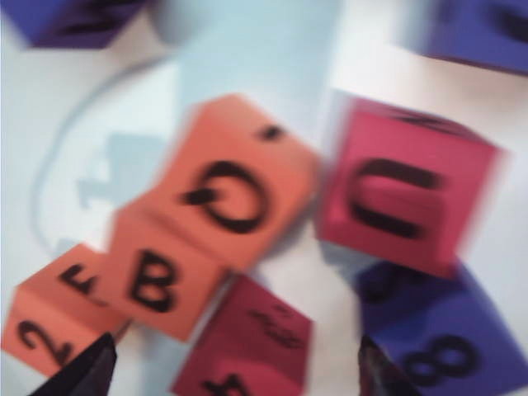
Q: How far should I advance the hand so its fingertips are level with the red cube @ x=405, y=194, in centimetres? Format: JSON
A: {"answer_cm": 5.0}
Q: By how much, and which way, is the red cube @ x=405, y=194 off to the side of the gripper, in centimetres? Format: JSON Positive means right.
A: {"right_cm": 5.5}
